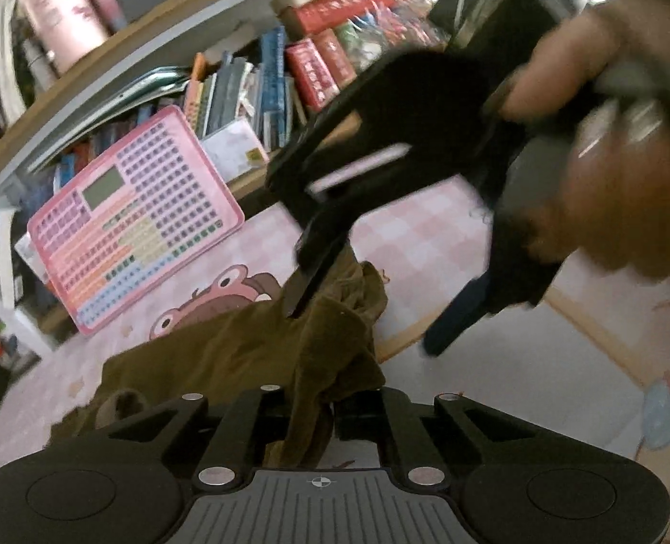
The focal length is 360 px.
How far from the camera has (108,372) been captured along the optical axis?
0.294m

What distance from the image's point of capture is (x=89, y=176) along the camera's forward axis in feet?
1.405

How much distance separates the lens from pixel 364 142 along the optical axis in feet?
0.369

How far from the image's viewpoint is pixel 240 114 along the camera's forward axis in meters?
0.497

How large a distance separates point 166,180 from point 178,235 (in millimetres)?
81

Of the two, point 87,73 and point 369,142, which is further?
point 87,73

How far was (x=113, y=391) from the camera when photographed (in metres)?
0.277

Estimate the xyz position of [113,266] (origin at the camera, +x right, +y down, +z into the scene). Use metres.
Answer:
(-0.319, -0.010, 0.447)

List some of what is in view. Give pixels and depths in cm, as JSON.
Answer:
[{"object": "bookshelf", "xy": [273, 75], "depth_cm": 48.7}, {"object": "pink toy keyboard", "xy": [129, 222], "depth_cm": 44.7}, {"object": "olive-brown garment", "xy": [244, 352], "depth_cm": 26.3}, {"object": "pink cartoon mat", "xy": [417, 237], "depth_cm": 31.0}]

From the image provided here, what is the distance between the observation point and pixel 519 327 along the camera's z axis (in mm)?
202

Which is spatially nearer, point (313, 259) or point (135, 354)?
point (313, 259)

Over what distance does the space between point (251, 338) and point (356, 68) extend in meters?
0.518

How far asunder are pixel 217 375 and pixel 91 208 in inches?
14.38

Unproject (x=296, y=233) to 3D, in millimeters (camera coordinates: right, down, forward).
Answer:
(-43, -43, 402)

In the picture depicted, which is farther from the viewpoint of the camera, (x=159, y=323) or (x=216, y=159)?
(x=216, y=159)

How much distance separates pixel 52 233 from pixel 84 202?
77 millimetres

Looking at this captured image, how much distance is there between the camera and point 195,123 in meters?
0.484

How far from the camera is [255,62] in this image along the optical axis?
488 millimetres
